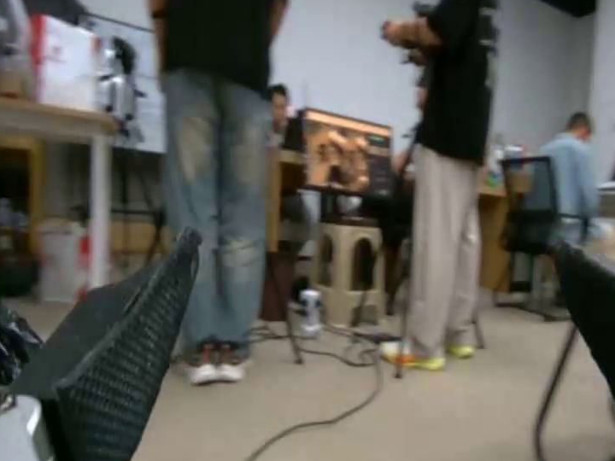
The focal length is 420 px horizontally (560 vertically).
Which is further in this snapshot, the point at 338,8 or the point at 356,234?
the point at 338,8

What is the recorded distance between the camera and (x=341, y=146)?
2.273m

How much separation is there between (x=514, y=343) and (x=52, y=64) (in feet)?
7.505

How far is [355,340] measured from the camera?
6.207 feet

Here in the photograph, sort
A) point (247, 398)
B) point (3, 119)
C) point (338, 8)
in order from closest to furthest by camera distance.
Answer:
point (247, 398)
point (3, 119)
point (338, 8)

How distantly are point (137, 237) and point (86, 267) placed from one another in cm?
147.2

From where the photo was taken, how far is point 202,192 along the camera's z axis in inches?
52.51

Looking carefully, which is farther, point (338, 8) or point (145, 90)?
point (338, 8)

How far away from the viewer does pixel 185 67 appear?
1280 mm

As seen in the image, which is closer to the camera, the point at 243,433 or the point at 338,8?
the point at 243,433

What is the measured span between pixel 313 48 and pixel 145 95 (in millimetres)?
1703

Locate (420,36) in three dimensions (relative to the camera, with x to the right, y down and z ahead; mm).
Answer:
(440, -563, 1593)

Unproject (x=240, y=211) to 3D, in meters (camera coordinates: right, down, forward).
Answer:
(-0.214, -0.045, 1.387)

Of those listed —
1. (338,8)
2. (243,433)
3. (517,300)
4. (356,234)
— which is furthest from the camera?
(338,8)

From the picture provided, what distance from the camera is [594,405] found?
1.400m

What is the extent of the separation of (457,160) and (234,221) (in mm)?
857

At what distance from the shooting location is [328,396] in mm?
1359

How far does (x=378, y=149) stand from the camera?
2402 mm

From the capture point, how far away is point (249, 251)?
140.8 cm

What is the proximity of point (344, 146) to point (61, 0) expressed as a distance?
1.704 metres

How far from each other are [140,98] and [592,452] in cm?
373.8

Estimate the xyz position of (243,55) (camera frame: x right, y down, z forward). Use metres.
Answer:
(-0.188, -0.396, 1.302)

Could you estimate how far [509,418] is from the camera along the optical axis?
1.266m
